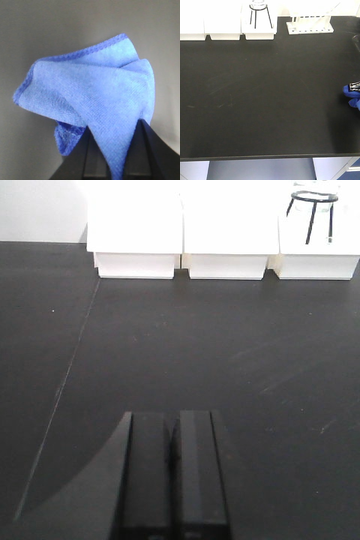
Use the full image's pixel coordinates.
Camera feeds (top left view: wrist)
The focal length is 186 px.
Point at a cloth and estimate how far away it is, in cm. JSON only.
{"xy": [90, 86], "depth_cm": 11.4}
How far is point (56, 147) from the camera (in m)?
0.177
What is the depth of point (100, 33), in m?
0.188
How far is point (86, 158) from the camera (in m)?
0.077
